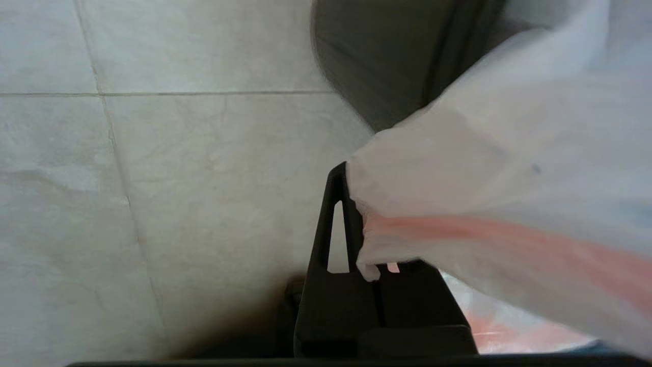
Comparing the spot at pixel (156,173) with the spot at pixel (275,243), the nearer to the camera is the spot at pixel (156,173).
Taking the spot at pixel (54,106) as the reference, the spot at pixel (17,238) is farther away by 2.1 inches.
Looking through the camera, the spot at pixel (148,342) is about 19.0 inches away.
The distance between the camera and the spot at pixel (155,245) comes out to 16.2 inches.
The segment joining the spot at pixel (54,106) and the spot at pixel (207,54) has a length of 5.7 inches.
